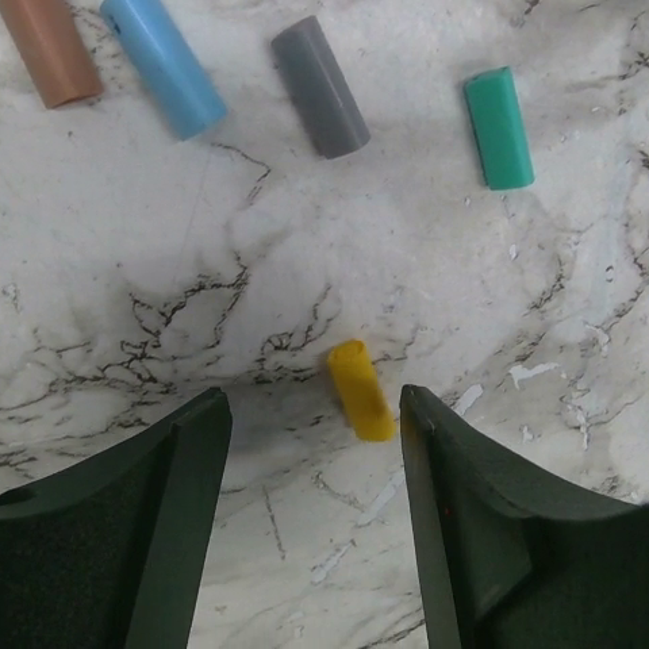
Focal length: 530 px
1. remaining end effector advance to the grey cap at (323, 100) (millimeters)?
42 mm
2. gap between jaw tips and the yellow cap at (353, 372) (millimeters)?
15 mm
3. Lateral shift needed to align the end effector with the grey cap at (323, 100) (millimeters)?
right by 4 mm
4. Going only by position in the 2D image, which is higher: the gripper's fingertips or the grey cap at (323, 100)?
the grey cap at (323, 100)
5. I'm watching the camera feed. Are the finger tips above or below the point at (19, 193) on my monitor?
below
